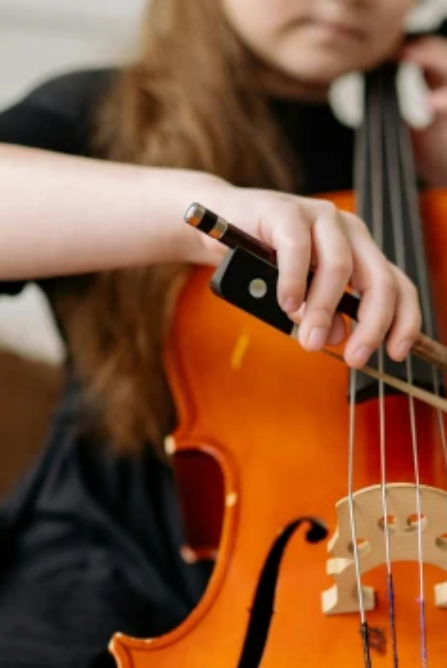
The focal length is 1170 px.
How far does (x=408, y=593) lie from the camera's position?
1.59ft

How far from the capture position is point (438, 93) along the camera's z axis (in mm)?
961

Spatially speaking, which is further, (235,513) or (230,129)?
(230,129)

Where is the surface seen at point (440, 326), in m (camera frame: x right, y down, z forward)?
(0.13, 0.00, 0.68)

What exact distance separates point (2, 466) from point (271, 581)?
0.72m

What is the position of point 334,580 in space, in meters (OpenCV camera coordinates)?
(0.05, 0.11, 0.49)

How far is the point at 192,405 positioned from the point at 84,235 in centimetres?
11

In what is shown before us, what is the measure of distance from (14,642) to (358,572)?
0.71ft

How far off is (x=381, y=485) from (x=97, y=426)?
12.8 inches

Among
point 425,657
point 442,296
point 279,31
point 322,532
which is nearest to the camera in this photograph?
point 425,657

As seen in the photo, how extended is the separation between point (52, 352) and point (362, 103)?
0.58 m

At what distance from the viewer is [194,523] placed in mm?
687

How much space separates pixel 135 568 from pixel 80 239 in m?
0.20

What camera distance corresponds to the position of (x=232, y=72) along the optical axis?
885mm

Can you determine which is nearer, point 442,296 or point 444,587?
point 444,587

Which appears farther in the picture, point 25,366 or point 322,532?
point 25,366

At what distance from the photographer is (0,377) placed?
1.25m

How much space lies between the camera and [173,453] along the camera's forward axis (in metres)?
0.63

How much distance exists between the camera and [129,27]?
5.84 ft

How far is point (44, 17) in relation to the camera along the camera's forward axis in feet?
5.84

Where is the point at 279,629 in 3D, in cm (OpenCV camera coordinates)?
(2, 12, 49)

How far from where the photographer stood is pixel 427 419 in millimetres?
588

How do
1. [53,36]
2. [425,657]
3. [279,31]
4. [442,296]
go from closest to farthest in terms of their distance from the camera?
[425,657] < [442,296] < [279,31] < [53,36]
